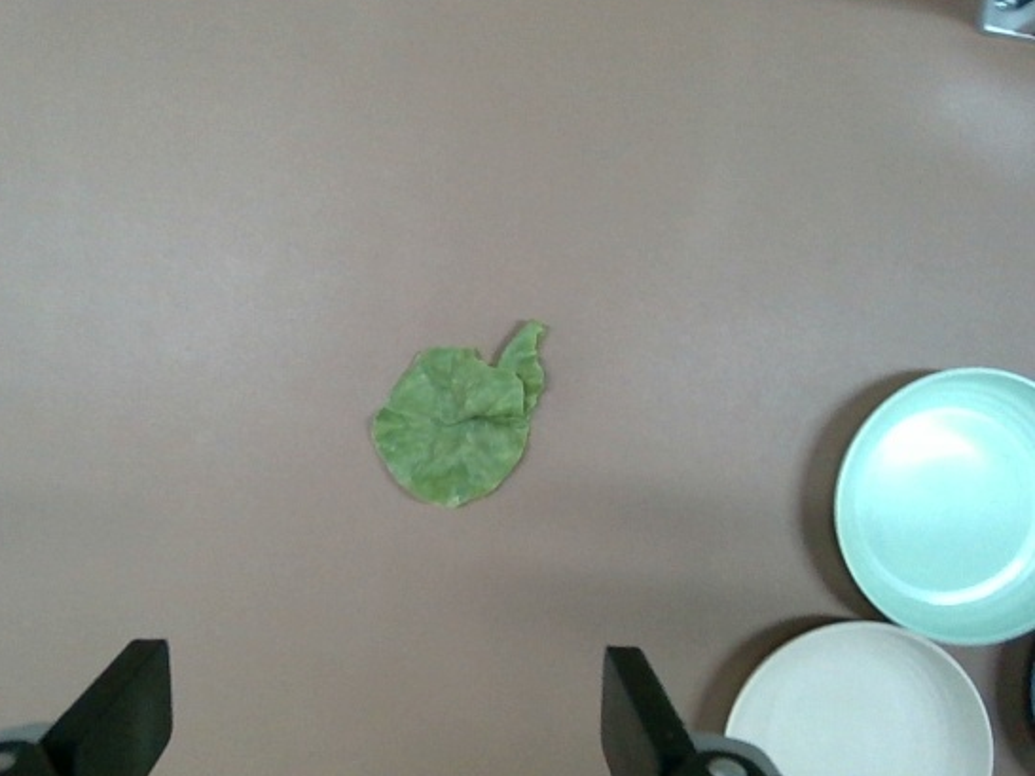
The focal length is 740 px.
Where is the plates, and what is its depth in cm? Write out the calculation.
Location: (944, 511)
Opposite edges: (934, 374), (934, 636)
Apparent size = 636 - 374 = 262 px
Physical size ≈ 19.0 cm
Depth = focal length × physical size / apparent size = 740 × 19.0 / 262 = 53.7 cm
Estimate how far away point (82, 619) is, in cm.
52.8
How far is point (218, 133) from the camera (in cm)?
52.4
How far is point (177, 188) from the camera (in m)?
0.52
